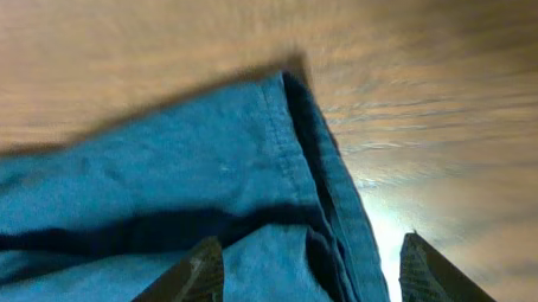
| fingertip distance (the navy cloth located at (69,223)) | 20.9 cm |
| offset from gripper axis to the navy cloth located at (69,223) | left 15.1 cm / down 8.4 cm |
